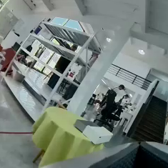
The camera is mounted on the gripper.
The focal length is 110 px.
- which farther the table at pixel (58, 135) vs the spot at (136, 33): spot at (136, 33)
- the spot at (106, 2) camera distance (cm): 225
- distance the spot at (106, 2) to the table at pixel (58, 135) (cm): 276
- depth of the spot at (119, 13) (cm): 228
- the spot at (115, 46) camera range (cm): 214
